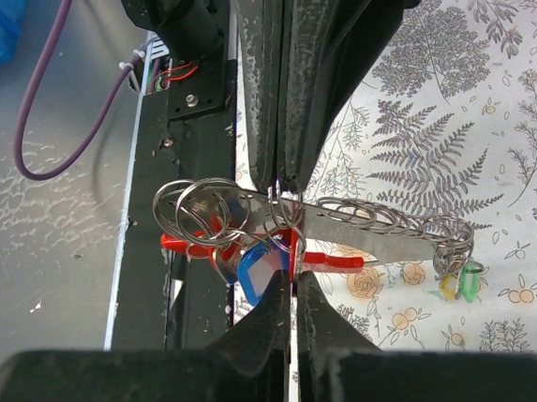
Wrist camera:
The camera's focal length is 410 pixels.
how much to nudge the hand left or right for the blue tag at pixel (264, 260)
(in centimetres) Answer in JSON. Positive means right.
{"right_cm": -1.0}
